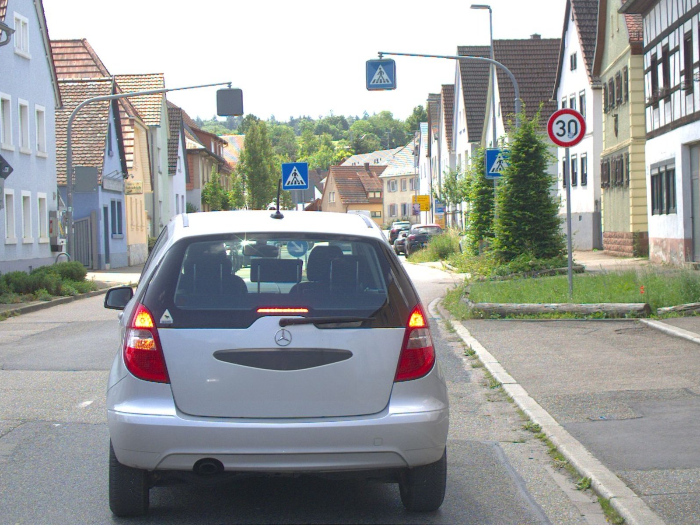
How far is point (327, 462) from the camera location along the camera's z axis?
728cm

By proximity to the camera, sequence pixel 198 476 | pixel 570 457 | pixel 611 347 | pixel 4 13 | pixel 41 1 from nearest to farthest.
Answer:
pixel 198 476, pixel 570 457, pixel 611 347, pixel 4 13, pixel 41 1

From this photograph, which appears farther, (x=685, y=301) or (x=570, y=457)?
(x=685, y=301)

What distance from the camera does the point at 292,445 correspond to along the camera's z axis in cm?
725

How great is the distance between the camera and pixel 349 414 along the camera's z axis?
741cm

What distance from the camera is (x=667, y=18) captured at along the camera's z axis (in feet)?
131

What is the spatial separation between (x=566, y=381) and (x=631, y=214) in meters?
35.6

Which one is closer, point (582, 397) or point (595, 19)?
point (582, 397)

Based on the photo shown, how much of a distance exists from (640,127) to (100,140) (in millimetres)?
18887

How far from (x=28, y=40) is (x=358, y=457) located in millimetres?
35728

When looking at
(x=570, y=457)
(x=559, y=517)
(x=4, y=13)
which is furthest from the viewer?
(x=4, y=13)

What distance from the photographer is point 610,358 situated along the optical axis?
1598cm

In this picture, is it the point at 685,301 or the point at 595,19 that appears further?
the point at 595,19

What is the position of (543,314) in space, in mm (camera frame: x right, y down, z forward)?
(2856, 765, 22192)

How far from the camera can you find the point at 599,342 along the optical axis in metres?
17.9

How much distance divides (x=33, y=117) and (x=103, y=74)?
816 inches

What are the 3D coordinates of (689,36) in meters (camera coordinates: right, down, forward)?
(8.30, -5.49, 36.77)

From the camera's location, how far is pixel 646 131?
45.5m

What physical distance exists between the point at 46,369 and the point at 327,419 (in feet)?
30.3

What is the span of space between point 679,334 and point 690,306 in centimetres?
215

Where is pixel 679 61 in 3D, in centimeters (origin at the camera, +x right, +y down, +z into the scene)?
(843, -512, 3854)

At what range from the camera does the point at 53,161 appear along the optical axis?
43.6 m

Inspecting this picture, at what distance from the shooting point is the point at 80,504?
8175 millimetres
